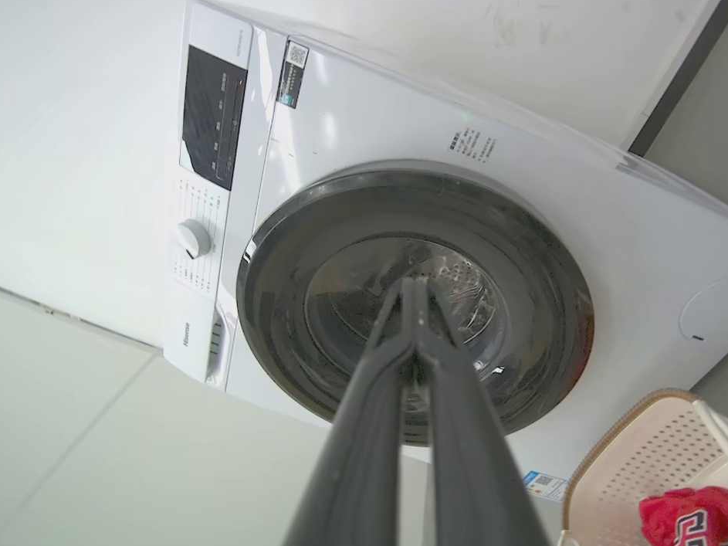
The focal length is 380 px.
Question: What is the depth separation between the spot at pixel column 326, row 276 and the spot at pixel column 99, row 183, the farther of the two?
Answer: ~27.3 inches

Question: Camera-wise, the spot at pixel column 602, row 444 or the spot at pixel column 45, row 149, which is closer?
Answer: the spot at pixel column 602, row 444

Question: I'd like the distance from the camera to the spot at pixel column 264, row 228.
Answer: ~18.4 inches

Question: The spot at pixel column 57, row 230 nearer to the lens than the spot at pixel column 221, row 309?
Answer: nope

